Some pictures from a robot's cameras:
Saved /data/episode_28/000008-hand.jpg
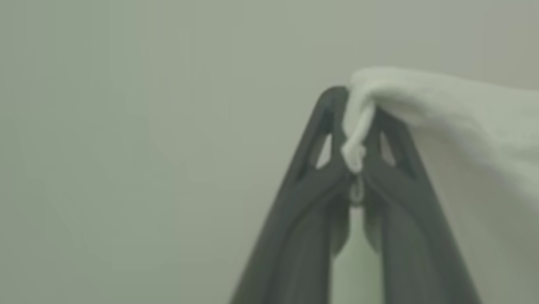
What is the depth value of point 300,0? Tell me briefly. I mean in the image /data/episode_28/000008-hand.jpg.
Approximately 29.0 centimetres.
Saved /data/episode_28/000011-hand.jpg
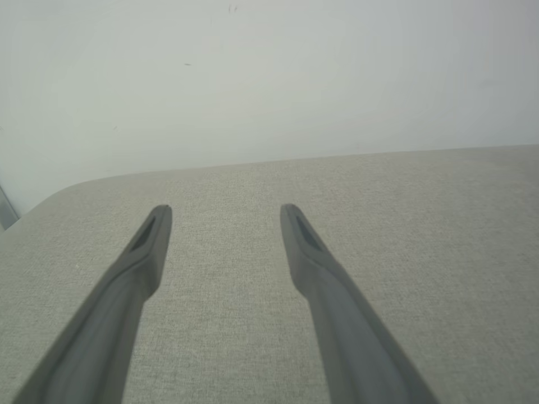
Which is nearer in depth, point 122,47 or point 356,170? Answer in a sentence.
It's point 356,170.
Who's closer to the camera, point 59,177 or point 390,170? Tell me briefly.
Point 390,170, by the look of it.
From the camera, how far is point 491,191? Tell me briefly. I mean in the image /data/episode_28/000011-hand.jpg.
Estimated at 35.0 centimetres.
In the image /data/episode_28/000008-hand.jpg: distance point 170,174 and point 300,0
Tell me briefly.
Around 12.7 centimetres.
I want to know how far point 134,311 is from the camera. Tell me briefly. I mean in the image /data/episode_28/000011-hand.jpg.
Close to 7.1 centimetres.
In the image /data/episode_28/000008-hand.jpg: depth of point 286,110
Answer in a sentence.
It's about 30.0 centimetres away.
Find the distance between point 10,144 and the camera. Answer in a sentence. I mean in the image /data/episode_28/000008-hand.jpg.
It's 32.6 centimetres away.
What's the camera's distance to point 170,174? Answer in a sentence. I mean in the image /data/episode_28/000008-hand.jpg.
I'd estimate 31.6 centimetres.
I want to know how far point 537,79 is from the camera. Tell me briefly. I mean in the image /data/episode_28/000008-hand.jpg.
27.5 centimetres or so.
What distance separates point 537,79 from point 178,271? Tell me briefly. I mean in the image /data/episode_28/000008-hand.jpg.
Looks like 24.2 centimetres.
